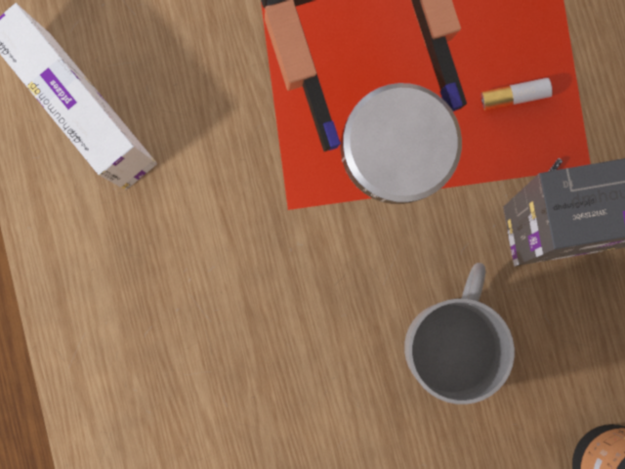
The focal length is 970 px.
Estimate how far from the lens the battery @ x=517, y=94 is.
92.7cm.
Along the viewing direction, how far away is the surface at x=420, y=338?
92.6cm.
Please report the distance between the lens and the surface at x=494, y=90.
93.2cm.
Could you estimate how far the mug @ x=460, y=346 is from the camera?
92.3cm.
